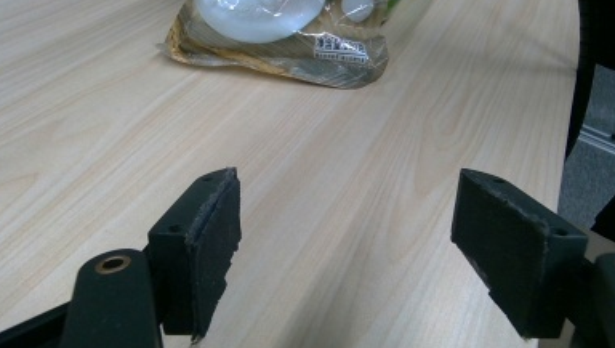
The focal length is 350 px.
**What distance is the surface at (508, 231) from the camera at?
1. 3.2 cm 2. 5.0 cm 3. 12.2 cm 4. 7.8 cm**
4

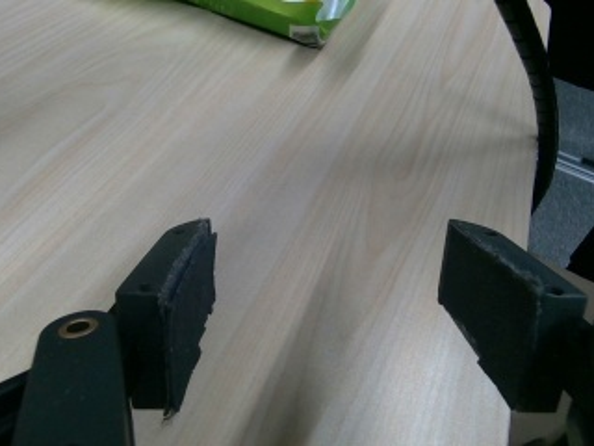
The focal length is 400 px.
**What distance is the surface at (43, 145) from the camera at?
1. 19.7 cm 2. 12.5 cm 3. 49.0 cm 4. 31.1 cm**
1

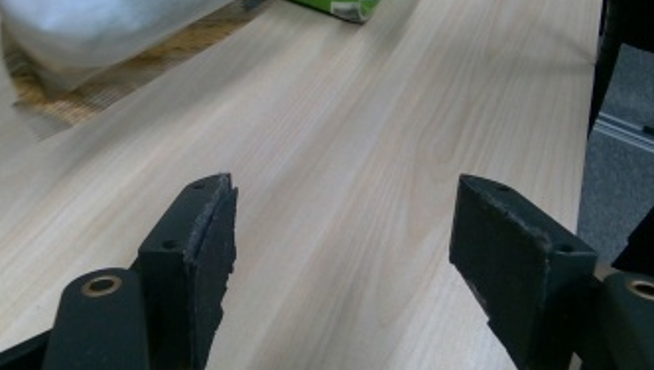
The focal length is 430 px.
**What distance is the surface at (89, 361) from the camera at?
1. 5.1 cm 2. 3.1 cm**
1

